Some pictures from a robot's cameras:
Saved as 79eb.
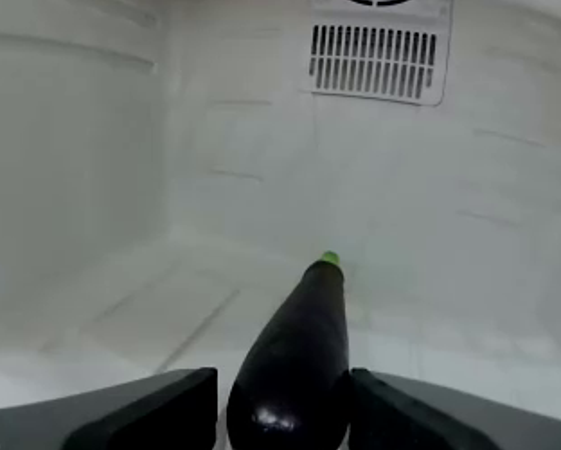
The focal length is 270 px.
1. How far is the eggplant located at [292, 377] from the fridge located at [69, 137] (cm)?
19.5
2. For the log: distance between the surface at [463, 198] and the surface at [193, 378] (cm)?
19.5
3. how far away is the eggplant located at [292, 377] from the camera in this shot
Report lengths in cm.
8.0
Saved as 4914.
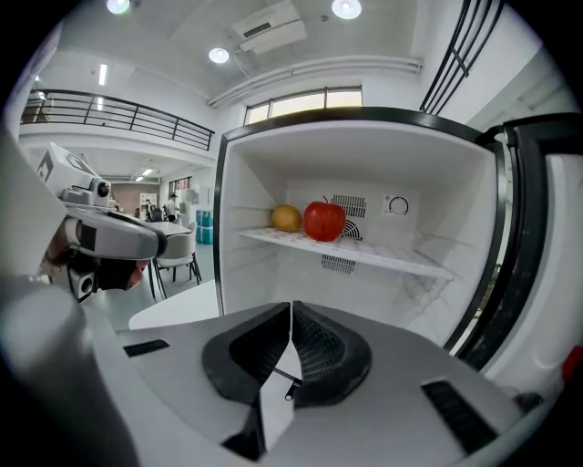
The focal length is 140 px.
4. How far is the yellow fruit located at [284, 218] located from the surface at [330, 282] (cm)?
22.1
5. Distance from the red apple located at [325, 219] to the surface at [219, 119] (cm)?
556.1
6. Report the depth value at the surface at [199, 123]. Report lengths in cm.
312.3
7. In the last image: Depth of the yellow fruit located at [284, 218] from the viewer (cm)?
28.2
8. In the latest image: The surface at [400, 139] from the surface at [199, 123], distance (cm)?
535.5
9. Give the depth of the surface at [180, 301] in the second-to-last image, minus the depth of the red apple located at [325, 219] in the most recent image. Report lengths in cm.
-3.6
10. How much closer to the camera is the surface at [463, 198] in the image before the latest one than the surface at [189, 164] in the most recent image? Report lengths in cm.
334.8
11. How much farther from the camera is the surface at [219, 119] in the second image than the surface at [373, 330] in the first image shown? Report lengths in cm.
333.6
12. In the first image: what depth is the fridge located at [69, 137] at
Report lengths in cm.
15.2
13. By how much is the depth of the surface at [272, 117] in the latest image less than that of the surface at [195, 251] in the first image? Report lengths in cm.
8.9
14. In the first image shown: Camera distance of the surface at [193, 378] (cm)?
8.4
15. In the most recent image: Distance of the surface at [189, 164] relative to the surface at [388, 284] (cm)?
526.6
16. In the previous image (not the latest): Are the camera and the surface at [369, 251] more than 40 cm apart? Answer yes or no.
No
